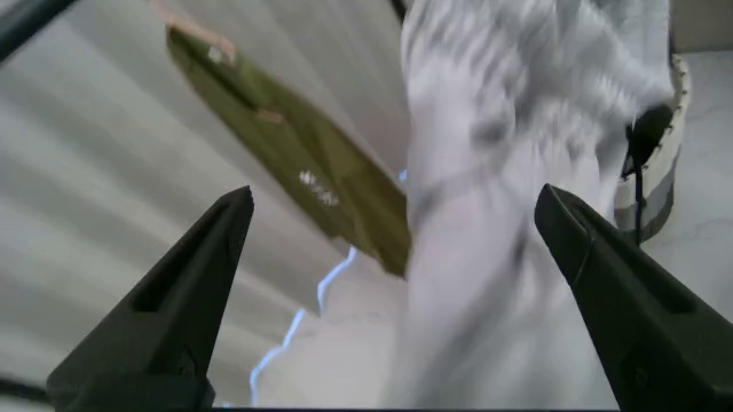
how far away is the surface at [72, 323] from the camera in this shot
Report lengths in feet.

3ft

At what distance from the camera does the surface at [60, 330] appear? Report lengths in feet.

3ft

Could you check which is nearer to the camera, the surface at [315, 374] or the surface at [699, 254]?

the surface at [699, 254]

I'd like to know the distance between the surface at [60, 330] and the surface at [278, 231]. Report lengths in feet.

2ft

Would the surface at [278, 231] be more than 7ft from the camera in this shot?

nope

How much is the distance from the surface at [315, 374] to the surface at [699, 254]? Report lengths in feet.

4ft

